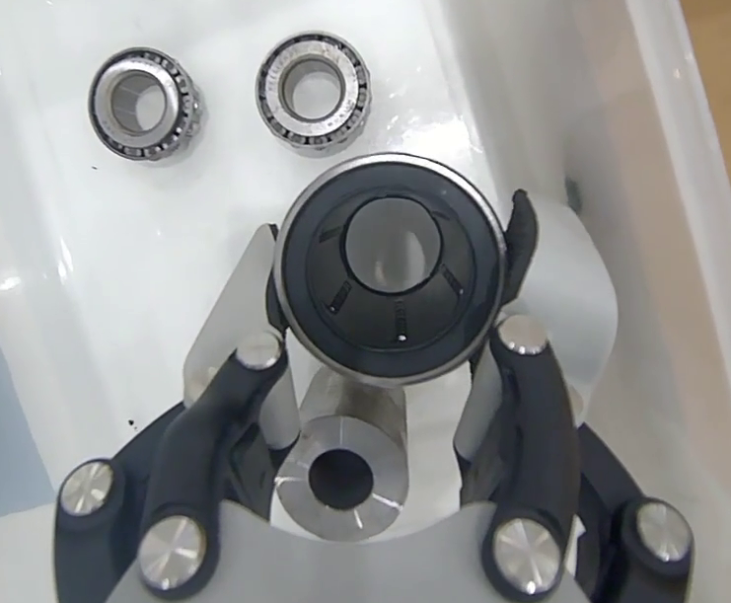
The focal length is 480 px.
Q: Estimate how far the large bearing at 388,265 lies from the silver sleeve at 344,463 in the physical scene.
A. 6.1 centimeters
B. 10.9 centimeters
A: A.
Q: Tell me the distance from the camera to the large bearing at 388,265.
A. 7.0 centimeters
B. 10.8 centimeters
A: B.
Q: How far off is the silver sleeve at 344,463 from whoever took this picture?
A. 13.7 centimeters
B. 25.1 centimeters
A: A.
Q: Please determine how far apart the surface at 265,139 and the surface at 436,187 are.
A. 8.9 centimeters
B. 24.0 centimeters
C. 14.6 centimeters
D. 5.4 centimeters
A: A.
Q: As seen in the photo, which lies farther from the camera: the surface at 134,224 or the surface at 436,187?
A. the surface at 436,187
B. the surface at 134,224
A: B.
Q: Check: the surface at 682,263 nearer than 18 centimeters to camera?
A. Yes
B. No
A: A.
